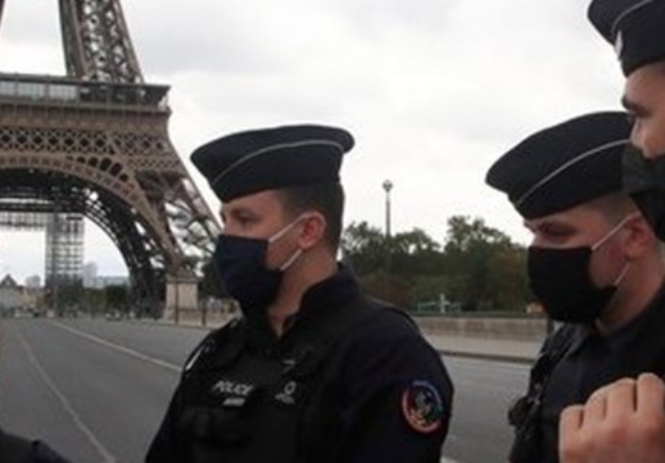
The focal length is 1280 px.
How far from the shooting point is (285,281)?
365cm

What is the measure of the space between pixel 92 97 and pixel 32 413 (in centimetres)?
5274

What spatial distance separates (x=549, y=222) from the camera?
3.41 m

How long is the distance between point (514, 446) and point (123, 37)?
226ft

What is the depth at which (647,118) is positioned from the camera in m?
1.85

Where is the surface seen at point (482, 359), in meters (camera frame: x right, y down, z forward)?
(3.63, 3.10, 31.10)

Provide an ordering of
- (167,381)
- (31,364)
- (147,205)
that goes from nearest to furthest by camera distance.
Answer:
(167,381) < (31,364) < (147,205)

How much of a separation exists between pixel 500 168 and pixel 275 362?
33.3 inches

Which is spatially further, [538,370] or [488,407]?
[488,407]

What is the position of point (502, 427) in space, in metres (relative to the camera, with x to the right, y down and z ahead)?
(2.07, 2.38, 15.67)

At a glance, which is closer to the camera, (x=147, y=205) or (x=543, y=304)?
(x=543, y=304)

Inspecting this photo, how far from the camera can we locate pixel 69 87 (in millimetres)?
69757

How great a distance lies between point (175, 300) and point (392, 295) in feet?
54.0

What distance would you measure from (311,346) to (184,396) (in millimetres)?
456

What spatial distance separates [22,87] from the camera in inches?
2772

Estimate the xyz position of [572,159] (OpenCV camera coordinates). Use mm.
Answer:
(648, -194, 3441)

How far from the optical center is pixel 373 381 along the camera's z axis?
3218mm

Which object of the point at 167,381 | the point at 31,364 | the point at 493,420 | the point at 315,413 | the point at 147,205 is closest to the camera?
the point at 315,413

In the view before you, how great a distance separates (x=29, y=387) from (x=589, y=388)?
2114cm

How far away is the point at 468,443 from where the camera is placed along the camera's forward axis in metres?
14.1

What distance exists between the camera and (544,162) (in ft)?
11.4

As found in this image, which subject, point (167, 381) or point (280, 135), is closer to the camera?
point (280, 135)

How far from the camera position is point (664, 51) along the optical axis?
1.80 m
